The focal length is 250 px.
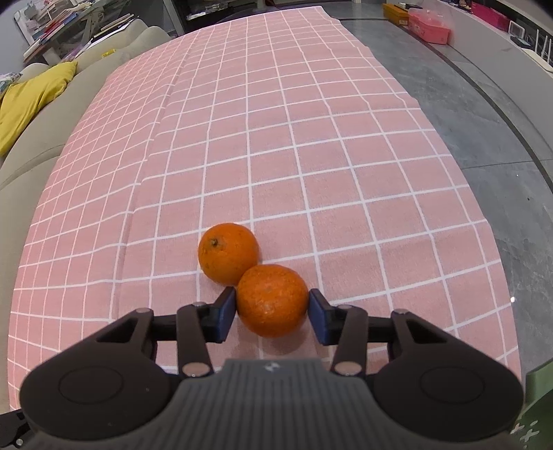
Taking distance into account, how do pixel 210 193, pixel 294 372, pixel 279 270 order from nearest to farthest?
pixel 294 372 → pixel 279 270 → pixel 210 193

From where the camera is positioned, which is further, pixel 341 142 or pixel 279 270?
pixel 341 142

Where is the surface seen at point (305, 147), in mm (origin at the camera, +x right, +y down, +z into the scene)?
(32, -82, 241)

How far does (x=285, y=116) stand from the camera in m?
0.270

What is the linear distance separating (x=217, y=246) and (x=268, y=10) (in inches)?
81.24

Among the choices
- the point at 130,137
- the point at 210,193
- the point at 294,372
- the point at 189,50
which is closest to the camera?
the point at 294,372

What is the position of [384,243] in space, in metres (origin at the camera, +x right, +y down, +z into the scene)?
(0.084, 0.008, 0.183)

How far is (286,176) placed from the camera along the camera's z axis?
22.9cm

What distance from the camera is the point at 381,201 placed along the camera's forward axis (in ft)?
0.655

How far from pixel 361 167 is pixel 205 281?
165 mm

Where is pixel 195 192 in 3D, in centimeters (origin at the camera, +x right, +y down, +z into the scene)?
(-7.5, -3.8, 24.1)

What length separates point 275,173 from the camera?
23.3 cm

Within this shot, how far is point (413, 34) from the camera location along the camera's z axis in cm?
116.7

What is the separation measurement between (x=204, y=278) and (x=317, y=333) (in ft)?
0.372

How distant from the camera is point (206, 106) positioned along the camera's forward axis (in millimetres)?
313

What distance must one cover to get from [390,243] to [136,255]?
221mm

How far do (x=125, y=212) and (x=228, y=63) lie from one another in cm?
31.1

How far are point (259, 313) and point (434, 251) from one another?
0.461 feet

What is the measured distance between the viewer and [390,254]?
178mm

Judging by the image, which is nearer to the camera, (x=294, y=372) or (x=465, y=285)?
(x=294, y=372)

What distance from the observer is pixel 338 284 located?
0.176 meters

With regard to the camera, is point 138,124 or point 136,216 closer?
point 136,216

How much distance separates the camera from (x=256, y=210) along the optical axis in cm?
21.8
